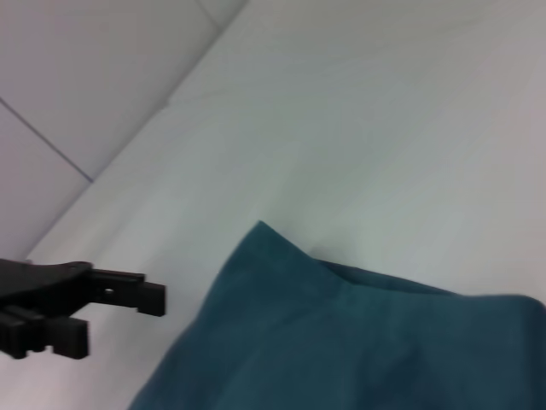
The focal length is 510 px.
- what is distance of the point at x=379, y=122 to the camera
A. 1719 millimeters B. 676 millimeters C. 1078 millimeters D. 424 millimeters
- D
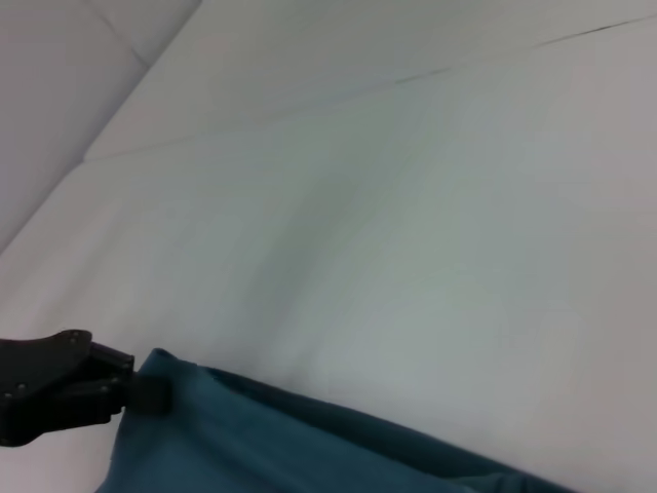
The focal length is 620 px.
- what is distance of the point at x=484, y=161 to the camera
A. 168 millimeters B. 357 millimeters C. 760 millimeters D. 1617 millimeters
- B
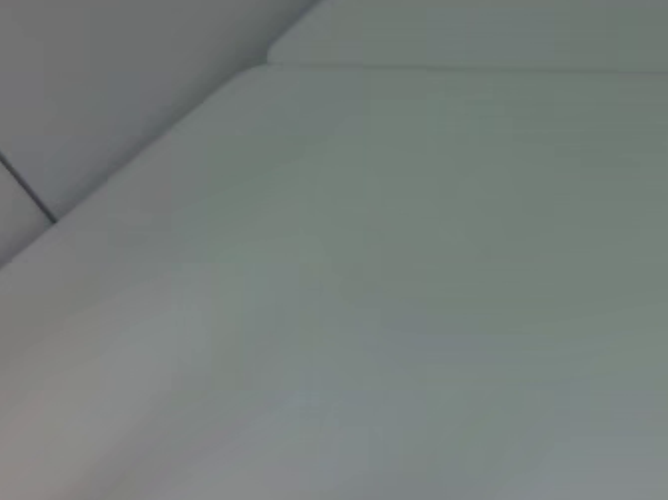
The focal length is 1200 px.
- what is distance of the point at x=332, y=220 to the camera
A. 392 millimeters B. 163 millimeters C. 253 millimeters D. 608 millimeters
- D
